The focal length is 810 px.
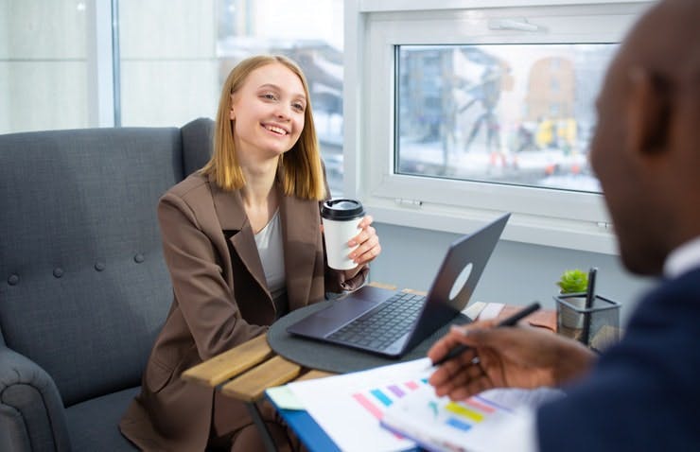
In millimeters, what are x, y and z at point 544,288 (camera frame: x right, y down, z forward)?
(534, 173, 2229)

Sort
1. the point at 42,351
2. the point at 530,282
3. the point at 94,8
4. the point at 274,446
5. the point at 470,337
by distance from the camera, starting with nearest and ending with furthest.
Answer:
the point at 470,337, the point at 274,446, the point at 42,351, the point at 530,282, the point at 94,8

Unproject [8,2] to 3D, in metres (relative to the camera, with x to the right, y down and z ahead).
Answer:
(-1.33, -0.87, 3.16)

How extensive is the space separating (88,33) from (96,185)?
1306 millimetres

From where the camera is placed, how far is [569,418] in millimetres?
580

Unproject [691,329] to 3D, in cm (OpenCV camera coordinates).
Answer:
(23, 7, 54)

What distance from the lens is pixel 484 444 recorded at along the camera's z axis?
3.05ft

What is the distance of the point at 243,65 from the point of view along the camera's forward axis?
189 centimetres

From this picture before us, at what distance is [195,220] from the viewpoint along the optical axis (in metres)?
1.68

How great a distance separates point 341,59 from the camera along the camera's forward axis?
2578 mm

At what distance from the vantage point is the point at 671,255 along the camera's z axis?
24.0 inches

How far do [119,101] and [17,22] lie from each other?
50 centimetres

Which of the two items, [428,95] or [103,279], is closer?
[103,279]

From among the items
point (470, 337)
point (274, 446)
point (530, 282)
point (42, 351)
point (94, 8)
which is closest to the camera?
point (470, 337)

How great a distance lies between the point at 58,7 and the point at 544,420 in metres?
3.07

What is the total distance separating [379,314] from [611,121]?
2.98ft

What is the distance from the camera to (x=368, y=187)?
8.44ft

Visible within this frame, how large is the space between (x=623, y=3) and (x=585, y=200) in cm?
51

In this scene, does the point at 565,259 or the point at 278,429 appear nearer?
the point at 278,429

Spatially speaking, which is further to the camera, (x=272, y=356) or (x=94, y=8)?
(x=94, y=8)

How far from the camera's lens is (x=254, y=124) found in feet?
6.02

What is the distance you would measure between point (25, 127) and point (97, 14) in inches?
22.8

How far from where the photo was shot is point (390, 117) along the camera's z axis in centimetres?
248
